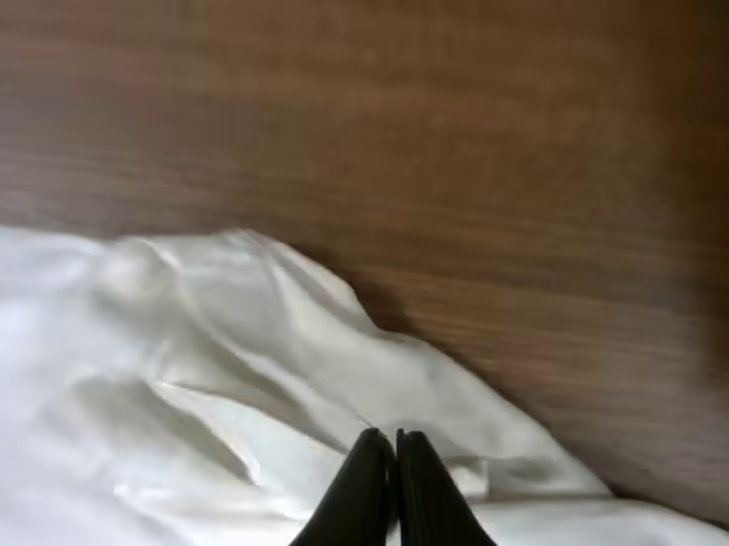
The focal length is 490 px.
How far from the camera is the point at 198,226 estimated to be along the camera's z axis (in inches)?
6.68

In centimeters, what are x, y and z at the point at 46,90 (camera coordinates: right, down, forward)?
(-10.8, -6.2, 17.5)

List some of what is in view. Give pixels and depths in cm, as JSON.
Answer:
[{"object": "rumpled white fabric", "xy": [193, 349], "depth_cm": 16.5}]

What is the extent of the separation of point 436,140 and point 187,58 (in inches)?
3.60

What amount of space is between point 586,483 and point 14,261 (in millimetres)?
203

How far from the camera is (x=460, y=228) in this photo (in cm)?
16.8

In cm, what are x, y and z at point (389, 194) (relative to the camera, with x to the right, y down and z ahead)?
(0.9, -2.7, 17.0)

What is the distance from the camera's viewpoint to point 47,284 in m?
0.168

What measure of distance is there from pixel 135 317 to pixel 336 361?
0.221 feet

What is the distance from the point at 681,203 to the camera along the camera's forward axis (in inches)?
6.62

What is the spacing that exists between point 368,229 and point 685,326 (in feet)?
0.381

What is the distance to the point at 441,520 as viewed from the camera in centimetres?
5.9

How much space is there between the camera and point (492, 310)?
0.166m

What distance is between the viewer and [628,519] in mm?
157

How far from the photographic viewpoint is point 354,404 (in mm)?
162
